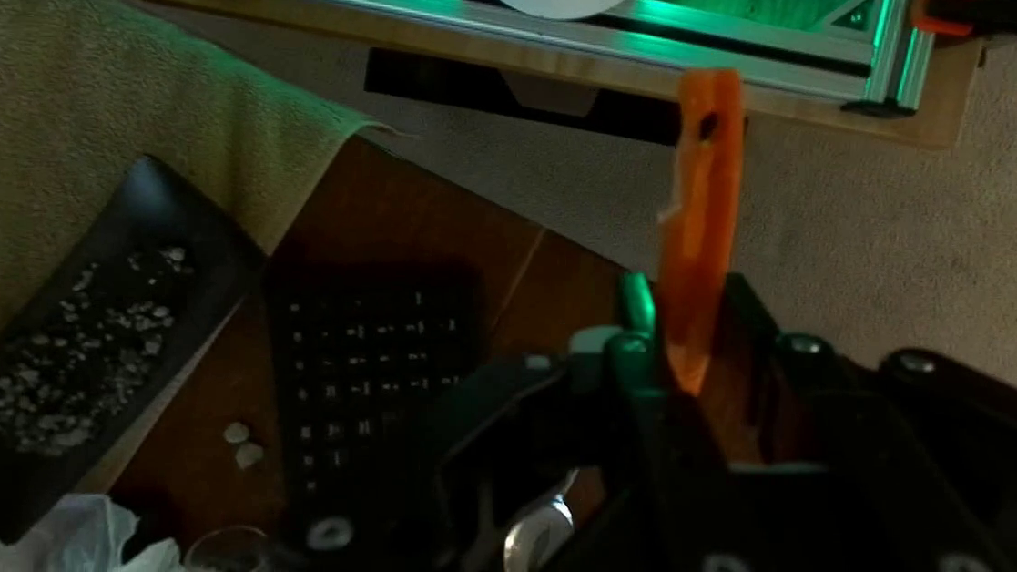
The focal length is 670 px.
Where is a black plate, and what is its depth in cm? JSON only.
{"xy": [177, 206], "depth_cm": 40.8}
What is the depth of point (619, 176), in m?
1.212
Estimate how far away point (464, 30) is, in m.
0.468
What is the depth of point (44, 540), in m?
0.447
